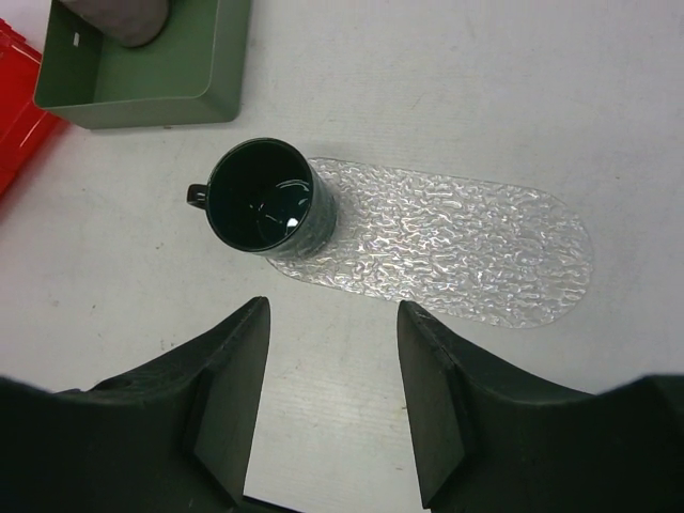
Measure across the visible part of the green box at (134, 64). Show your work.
True size: about 20.6 cm
Edge pixels: (42, 64), (243, 64)
Size in pixels = 243 - 42 = 201 px
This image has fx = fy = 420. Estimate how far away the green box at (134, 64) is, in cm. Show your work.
Depth = focal length * true size / size in pixels = 420 * 20.6 / 201 = 43.0 cm
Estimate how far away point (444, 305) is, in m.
0.355
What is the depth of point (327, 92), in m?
0.409
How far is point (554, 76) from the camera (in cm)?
35.6
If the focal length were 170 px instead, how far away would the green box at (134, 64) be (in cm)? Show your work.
Depth = focal length * true size / size in pixels = 170 * 20.6 / 201 = 17.4 cm
